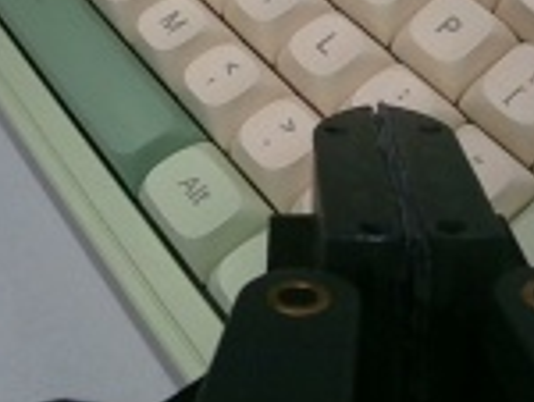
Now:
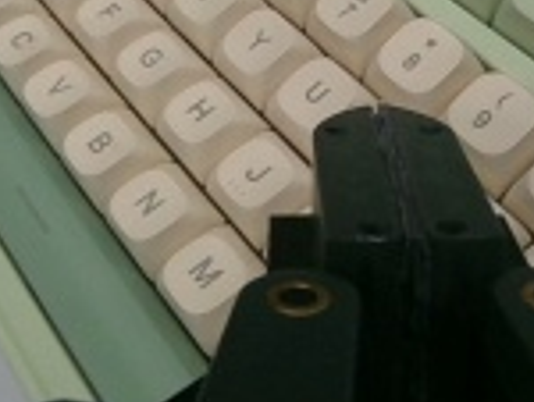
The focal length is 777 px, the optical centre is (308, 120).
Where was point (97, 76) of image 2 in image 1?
out of view
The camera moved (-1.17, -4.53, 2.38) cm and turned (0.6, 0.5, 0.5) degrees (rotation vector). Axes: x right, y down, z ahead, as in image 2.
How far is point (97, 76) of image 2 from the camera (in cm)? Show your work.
Match in image 1: out of view, so can't triangulate
Depth ≈ 17.1 cm
